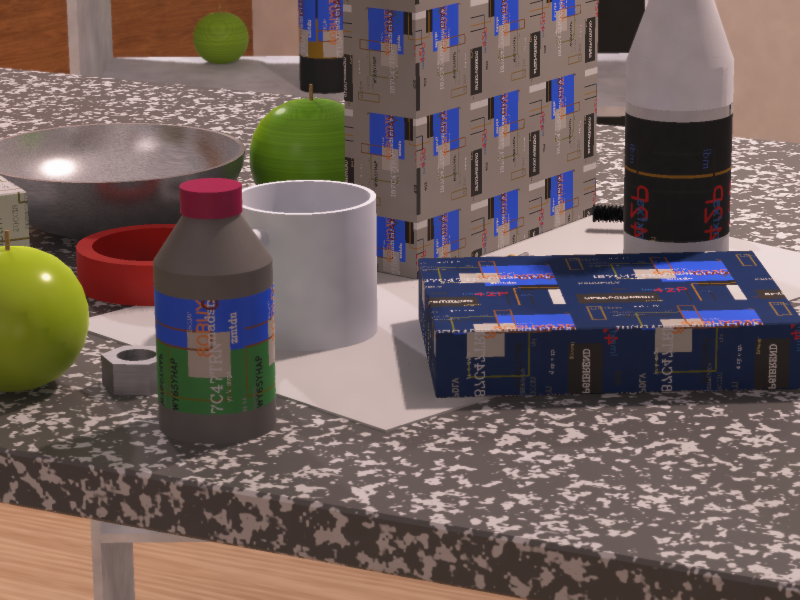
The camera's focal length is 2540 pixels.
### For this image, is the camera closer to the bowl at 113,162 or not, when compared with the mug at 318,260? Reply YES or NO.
NO

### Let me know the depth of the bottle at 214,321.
roughly 1.21 meters

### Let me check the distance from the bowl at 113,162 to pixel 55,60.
roughly 3.73 meters

